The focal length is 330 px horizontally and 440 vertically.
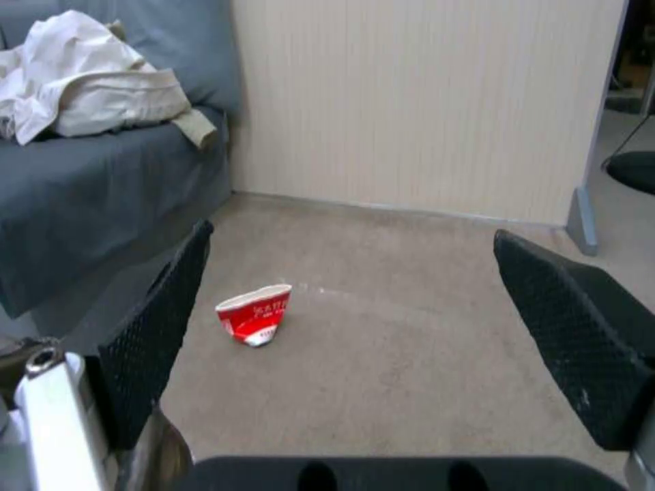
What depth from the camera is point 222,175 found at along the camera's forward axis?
121.4cm

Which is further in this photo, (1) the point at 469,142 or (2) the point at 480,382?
(1) the point at 469,142

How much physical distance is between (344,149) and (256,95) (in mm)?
342

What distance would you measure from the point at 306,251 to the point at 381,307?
0.292 metres

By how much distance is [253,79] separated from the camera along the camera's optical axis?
1157mm

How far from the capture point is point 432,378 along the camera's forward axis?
624mm

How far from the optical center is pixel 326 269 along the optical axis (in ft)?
3.000

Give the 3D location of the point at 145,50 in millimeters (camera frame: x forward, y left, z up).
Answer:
(1035, 573, 459)

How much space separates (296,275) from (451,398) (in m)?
0.456

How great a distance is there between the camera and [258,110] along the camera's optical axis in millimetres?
1189

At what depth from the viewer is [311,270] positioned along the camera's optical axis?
91.2 cm

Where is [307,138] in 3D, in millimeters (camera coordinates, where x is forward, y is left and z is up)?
(1172, 77, 283)

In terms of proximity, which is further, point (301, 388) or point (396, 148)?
point (396, 148)

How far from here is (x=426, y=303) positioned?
31.20 inches

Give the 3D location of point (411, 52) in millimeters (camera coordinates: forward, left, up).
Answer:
(994, -244, 433)

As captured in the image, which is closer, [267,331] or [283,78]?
[267,331]

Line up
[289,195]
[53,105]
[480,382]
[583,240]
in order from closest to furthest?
[480,382] → [53,105] → [583,240] → [289,195]

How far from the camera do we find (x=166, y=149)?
91.6 cm

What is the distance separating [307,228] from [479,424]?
26.79 inches

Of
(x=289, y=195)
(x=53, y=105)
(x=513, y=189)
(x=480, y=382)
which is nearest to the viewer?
(x=480, y=382)

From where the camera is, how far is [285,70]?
43.92 inches

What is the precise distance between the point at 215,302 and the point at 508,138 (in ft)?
2.954

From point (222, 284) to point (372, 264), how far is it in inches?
15.87
